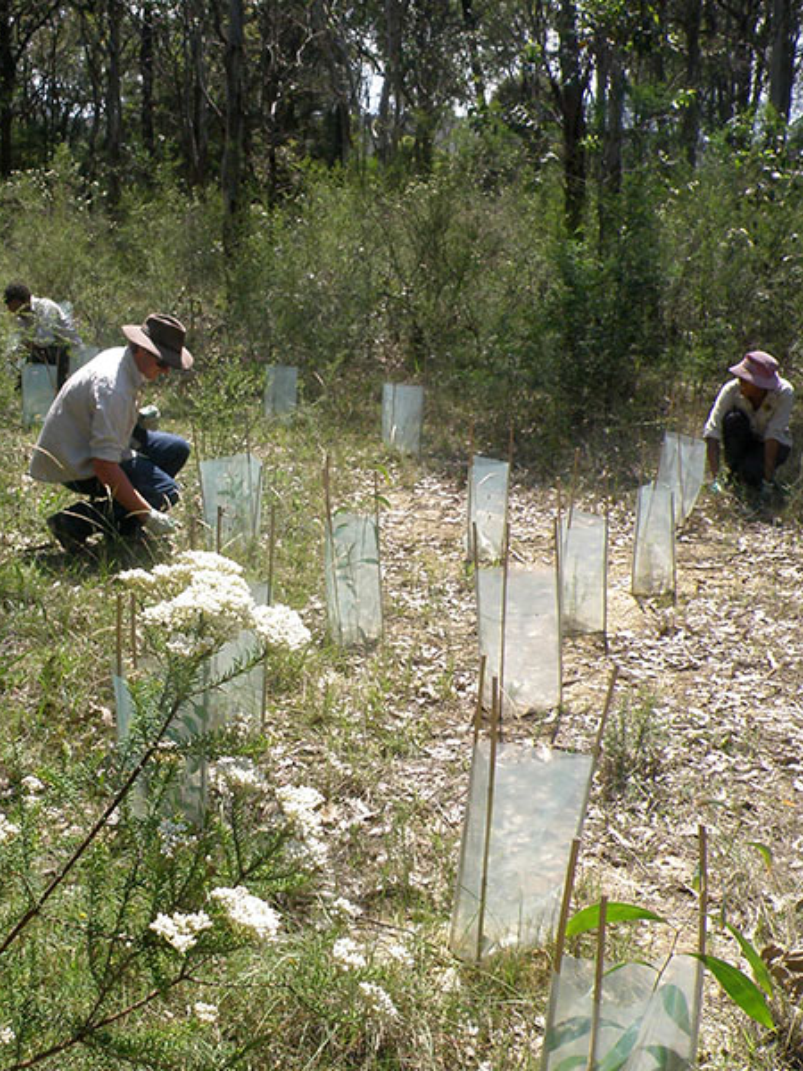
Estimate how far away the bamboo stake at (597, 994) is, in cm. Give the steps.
Endpoints: (603, 896), (592, 1070)
Actual span: about 30.1 cm
Span in the image = sqrt((603 - 592)^2 + (1070 - 896)^2) = 174 px
Focal length: about 1140 px
Depth = focal length * actual span / span in the image = 1140 * 30.1 / 174 = 197.2 cm
